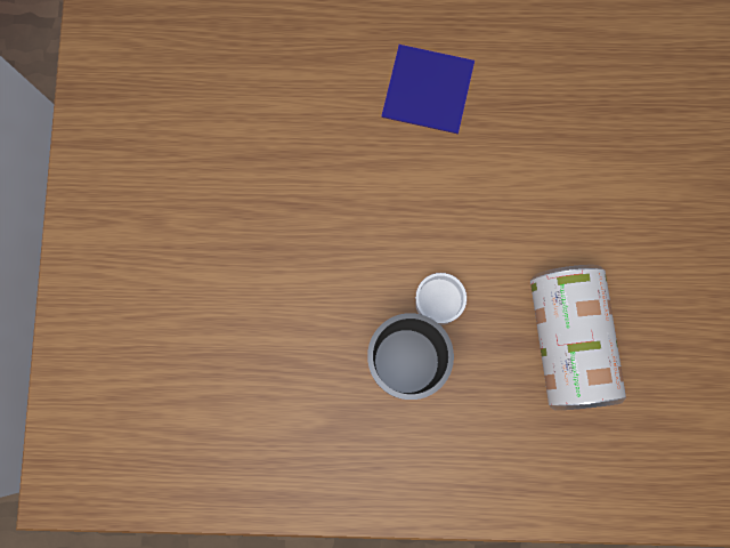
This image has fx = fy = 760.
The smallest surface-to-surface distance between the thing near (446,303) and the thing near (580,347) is 59 millimeters.
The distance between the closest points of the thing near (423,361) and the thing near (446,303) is 8 millimeters.
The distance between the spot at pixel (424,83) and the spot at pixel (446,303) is 219 millimeters.
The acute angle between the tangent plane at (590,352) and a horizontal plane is 1 degree.
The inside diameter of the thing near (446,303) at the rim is 41 millimeters.
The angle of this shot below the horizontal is 81 degrees.
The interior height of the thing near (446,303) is 20 millimeters.
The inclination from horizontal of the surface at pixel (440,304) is 0 degrees.
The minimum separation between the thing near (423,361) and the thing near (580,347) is 85 millimeters.
